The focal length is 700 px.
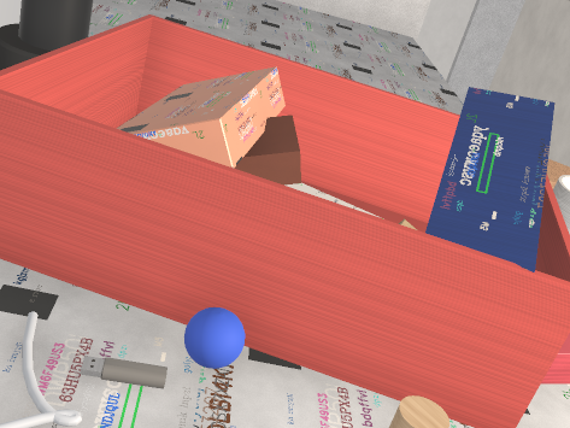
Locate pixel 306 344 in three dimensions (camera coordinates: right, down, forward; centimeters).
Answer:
(1.5, 8.7, 46.3)

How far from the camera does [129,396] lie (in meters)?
0.405

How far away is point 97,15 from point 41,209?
721mm

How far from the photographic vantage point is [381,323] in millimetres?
445

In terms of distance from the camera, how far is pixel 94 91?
0.618m

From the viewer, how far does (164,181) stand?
17.17 inches

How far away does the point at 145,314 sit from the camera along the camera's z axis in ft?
1.562

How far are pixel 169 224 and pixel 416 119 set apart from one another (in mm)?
328

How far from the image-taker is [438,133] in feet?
2.253

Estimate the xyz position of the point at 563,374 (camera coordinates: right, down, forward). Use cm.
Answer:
(21.2, 12.2, 52.8)

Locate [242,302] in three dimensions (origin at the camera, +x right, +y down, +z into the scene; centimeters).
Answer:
(-2.8, 5.8, 46.0)

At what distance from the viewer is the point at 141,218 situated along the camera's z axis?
45.1cm

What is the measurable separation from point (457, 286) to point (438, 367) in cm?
6.1

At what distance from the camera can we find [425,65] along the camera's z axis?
1419mm

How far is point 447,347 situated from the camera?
17.39 inches
